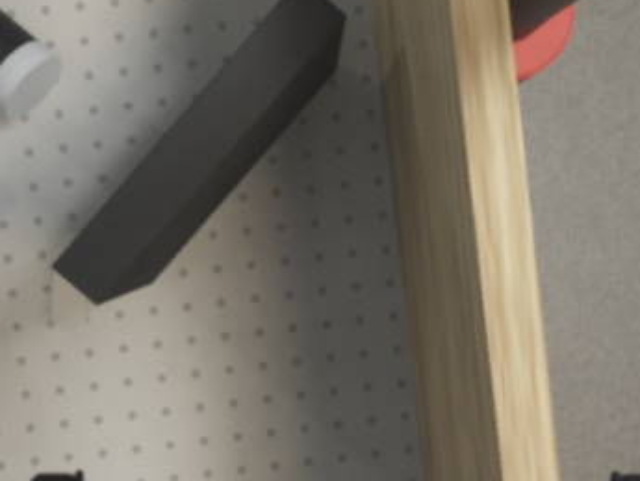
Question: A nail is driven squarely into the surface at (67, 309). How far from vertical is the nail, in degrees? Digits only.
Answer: 0

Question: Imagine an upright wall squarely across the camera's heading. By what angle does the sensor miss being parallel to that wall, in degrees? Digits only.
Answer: 88

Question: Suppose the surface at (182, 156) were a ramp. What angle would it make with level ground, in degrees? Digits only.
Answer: 0

